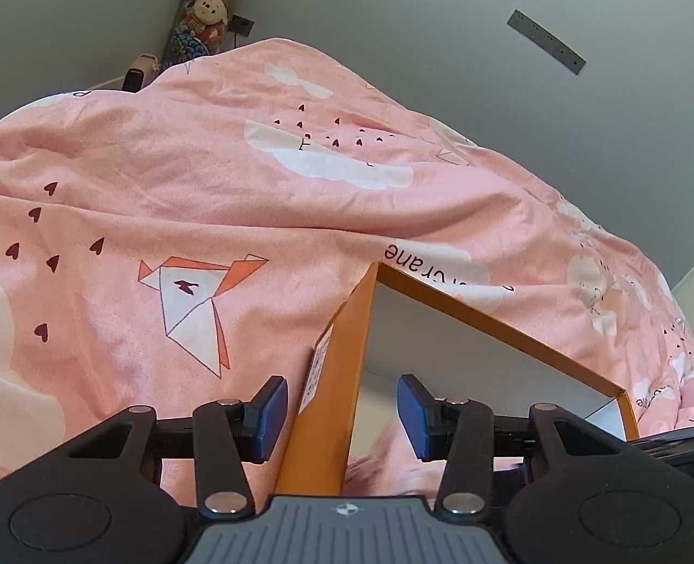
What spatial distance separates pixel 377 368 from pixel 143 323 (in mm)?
199

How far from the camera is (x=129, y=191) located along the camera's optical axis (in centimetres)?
32.2

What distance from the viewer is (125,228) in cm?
29.3

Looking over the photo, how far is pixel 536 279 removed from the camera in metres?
0.527

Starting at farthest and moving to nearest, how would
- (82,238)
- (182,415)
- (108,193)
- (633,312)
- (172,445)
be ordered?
1. (633,312)
2. (108,193)
3. (82,238)
4. (182,415)
5. (172,445)

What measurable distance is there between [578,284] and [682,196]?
1.960m

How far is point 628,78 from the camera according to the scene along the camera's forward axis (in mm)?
1456

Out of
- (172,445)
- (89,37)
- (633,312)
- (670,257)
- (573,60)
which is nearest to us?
(172,445)

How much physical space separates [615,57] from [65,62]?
2385 mm

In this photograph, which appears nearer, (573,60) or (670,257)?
(573,60)

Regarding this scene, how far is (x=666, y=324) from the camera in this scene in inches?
34.80

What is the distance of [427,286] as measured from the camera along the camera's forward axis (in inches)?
11.18

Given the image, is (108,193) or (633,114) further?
(633,114)

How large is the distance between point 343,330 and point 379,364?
0.100 m

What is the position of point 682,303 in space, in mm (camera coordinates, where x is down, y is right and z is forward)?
(126, 2146, 1921)

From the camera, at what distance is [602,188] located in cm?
183.1

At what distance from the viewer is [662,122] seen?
1.514m

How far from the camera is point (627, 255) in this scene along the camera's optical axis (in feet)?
3.600

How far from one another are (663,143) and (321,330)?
225.1 centimetres

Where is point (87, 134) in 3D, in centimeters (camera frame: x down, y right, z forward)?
(-14.0, -24.3, 30.5)

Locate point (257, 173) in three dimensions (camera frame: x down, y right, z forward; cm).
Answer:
(-10.9, -8.9, 38.7)

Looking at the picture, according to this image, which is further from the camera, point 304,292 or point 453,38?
point 453,38

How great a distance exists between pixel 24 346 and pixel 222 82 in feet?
1.798
